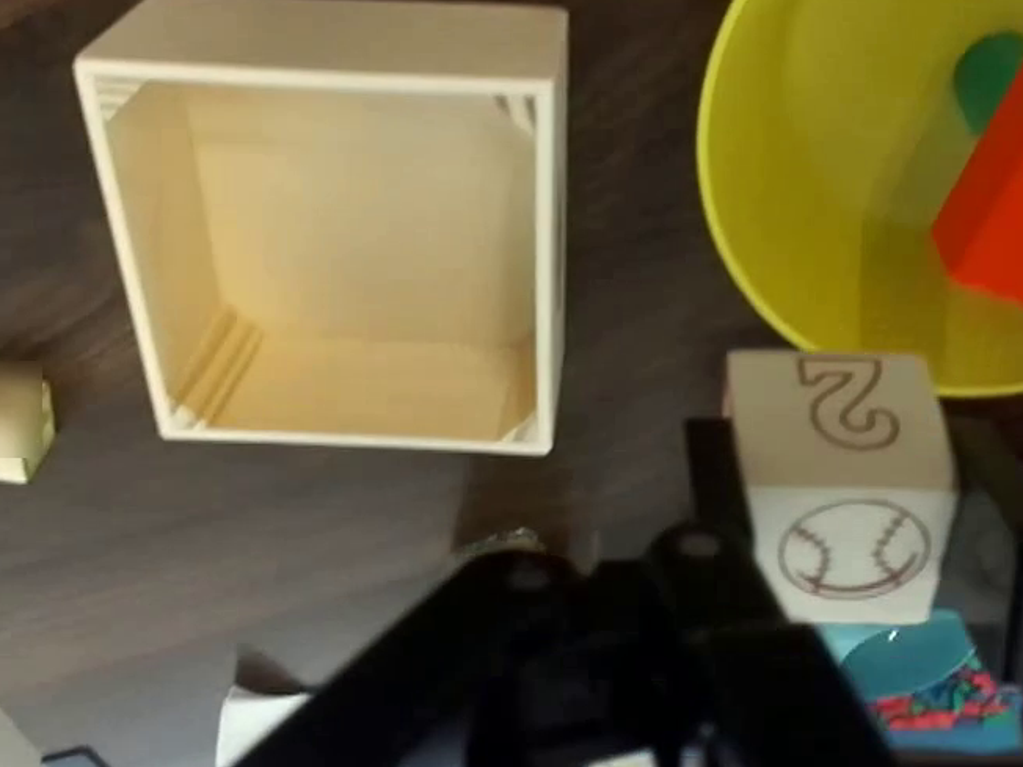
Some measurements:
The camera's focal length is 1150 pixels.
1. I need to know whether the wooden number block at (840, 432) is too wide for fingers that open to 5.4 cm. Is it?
No
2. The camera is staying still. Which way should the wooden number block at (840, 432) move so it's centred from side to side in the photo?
Left
